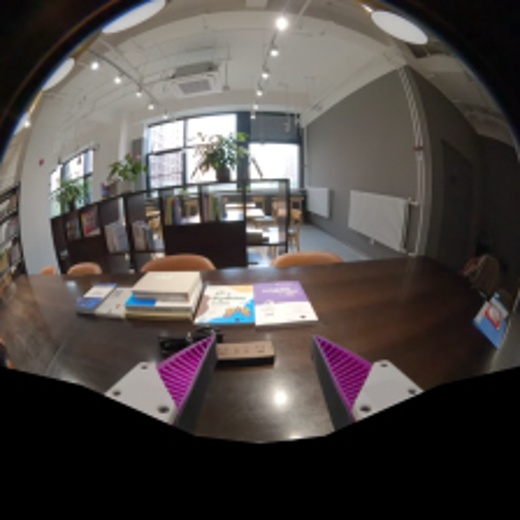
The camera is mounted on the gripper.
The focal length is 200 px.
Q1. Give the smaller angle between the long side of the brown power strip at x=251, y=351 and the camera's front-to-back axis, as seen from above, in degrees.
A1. 86 deg

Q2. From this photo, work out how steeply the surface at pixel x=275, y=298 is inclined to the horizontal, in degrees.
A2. 1 deg

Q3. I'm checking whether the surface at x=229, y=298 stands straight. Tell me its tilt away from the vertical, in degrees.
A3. 89 deg

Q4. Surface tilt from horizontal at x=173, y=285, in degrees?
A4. 1 deg

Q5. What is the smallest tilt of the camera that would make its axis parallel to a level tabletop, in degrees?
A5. 21 deg

